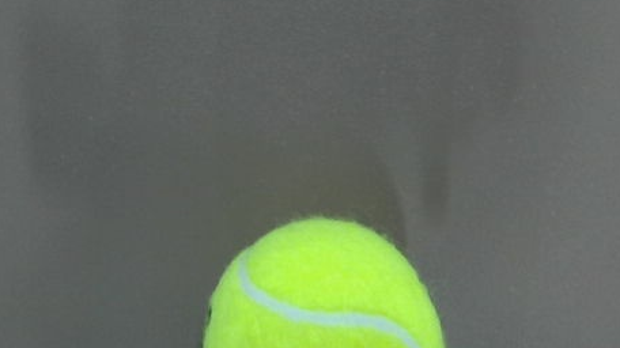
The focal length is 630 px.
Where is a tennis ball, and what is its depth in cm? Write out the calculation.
Pixel: (324, 326)
Opposite edges: (208, 316), (437, 316)
Size in the image = 437 - 208 = 229 px
Actual size: about 6.1 cm
Depth = focal length * actual size / size in the image = 630 * 6.1 / 229 = 16.8 cm
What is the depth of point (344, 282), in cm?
16.2
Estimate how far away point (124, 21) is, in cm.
20.6
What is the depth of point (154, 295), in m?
0.215
